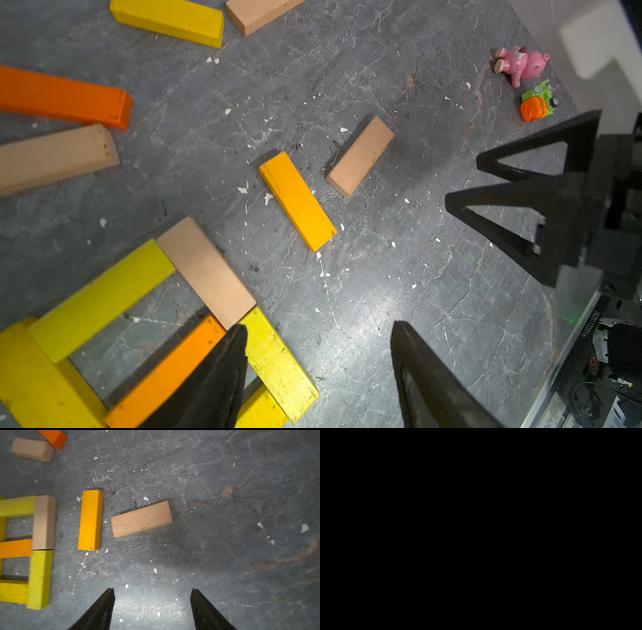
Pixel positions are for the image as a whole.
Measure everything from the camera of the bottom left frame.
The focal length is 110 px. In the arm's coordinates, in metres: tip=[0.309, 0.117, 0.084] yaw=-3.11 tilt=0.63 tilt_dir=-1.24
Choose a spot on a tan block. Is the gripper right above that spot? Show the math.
Tan block: pixel (141, 519)
Going straight down, the gripper lands at: (165, 574)
Offset right in the picture ≈ -0.033 m
Offset up in the picture ≈ 0.074 m
Picture right, in the arm's axes = (cos(yaw), sin(yaw)) = (cos(-3.11), sin(-3.11)) = (-1.000, -0.032)
Picture up, in the arm's axes = (-sin(yaw), cos(yaw)) = (0.032, -1.000)
Move = offset right × picture right + offset up × picture up = -0.033 × (-1.000, -0.032) + 0.074 × (0.032, -1.000) = (0.035, -0.073) m
Target = tip + move = (0.309, 0.117) + (0.035, -0.073) = (0.344, 0.044) m
Distance to move = √(0.035² + (-0.073)²) = 0.081 m
Lined up (within 0.02 m)? 0.081 ≥ 0.02, so no
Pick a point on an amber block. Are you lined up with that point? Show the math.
Amber block: pixel (90, 520)
Going straight down, the gripper lands at: (165, 574)
Offset right in the picture ≈ -0.117 m
Offset up in the picture ≈ 0.076 m
Picture right, in the arm's axes = (cos(yaw), sin(yaw)) = (cos(-3.11), sin(-3.11)) = (-1.000, -0.032)
Picture up, in the arm's axes = (-sin(yaw), cos(yaw)) = (0.032, -1.000)
Move = offset right × picture right + offset up × picture up = -0.117 × (-1.000, -0.032) + 0.076 × (0.032, -1.000) = (0.119, -0.072) m
Target = tip + move = (0.309, 0.117) + (0.119, -0.072) = (0.428, 0.045) m
Distance to move = √(0.119² + (-0.072)²) = 0.139 m
Lined up (within 0.02 m)? 0.139 ≥ 0.02, so no
